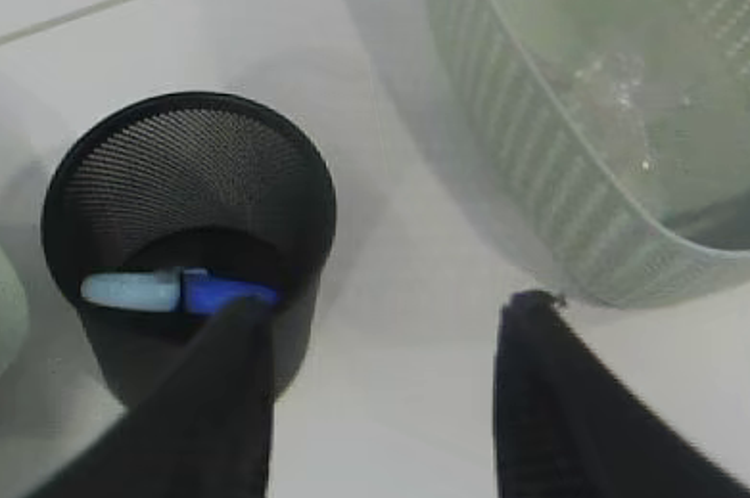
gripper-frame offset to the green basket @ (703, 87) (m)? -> Right 0.151 m; down 0.074 m; forward 0.316 m
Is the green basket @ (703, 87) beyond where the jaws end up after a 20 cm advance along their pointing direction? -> Yes
